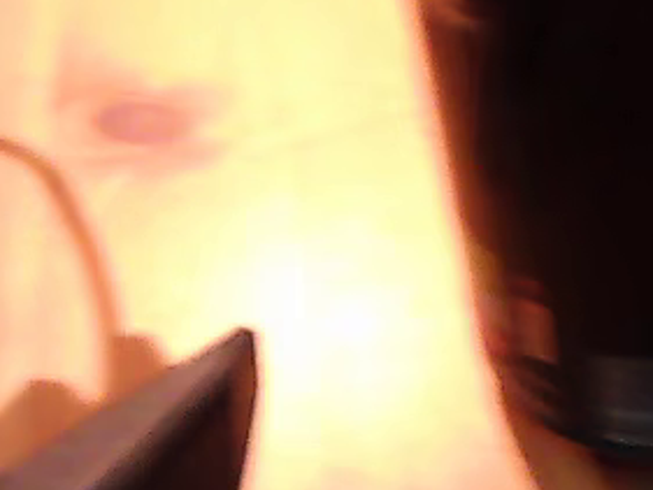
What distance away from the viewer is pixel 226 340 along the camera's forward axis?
128mm

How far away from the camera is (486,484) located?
173mm

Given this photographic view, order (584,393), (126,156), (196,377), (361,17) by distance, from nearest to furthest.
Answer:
1. (196,377)
2. (584,393)
3. (126,156)
4. (361,17)

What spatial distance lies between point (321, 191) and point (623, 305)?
108 millimetres

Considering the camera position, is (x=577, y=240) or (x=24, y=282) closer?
(x=577, y=240)

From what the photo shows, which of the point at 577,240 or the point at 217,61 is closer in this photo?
the point at 577,240

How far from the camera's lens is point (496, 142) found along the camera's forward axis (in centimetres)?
12.4

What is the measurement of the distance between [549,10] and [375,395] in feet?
0.333

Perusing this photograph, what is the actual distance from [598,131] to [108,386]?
12.3 cm

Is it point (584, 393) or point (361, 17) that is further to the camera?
point (361, 17)

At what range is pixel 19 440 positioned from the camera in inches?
7.95

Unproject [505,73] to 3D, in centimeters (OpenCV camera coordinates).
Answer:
(1.9, -1.9, 11.3)

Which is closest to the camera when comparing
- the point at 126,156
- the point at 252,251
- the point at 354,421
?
the point at 354,421

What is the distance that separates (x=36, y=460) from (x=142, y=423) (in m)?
0.010

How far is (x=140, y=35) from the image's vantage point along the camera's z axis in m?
0.289

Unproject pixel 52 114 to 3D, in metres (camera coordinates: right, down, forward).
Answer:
(-0.067, -0.033, 0.271)

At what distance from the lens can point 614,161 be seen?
113 mm

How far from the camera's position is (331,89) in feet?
0.837

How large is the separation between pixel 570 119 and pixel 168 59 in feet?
0.601

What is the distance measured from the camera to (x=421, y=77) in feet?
0.821

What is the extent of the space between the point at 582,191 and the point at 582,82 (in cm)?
1.7

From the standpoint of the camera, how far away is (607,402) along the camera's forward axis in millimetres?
151

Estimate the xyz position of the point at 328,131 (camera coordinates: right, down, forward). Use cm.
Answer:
(0.0, -2.6, 24.4)
